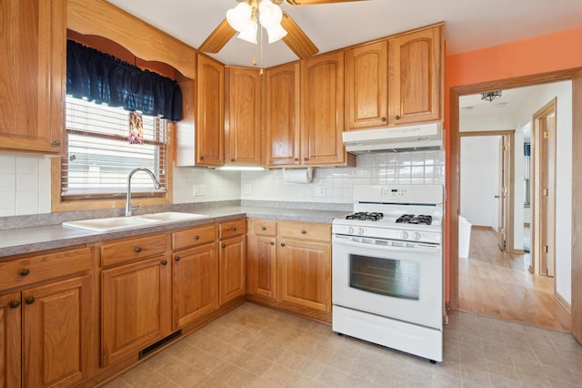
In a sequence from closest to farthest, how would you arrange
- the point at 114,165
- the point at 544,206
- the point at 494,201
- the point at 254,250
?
1. the point at 114,165
2. the point at 254,250
3. the point at 544,206
4. the point at 494,201

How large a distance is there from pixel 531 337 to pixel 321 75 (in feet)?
9.09

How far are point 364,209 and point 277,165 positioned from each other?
977mm

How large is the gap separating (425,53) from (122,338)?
2.89m

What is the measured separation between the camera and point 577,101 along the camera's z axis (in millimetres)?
2154

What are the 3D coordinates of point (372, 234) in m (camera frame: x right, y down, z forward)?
(0.59, 0.29, 2.01)

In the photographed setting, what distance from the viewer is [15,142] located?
4.75 ft

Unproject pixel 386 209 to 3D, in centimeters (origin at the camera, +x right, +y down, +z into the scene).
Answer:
(85, 14, 248)

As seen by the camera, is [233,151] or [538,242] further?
[538,242]

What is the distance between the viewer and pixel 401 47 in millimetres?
2240

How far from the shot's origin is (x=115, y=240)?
166 cm

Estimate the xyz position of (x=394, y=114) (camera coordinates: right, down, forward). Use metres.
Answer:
(0.85, -0.65, 2.29)

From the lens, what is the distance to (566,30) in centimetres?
218

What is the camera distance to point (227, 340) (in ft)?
7.00

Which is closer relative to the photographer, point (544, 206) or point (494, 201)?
point (544, 206)

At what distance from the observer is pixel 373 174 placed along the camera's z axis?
8.99 feet

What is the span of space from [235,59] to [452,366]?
9.95ft

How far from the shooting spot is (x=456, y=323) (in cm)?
240

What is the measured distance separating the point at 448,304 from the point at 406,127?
176cm

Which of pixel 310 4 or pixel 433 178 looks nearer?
pixel 310 4

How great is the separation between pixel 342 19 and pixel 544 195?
11.2ft

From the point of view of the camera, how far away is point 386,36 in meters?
2.29

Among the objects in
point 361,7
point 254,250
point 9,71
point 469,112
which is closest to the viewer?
point 9,71
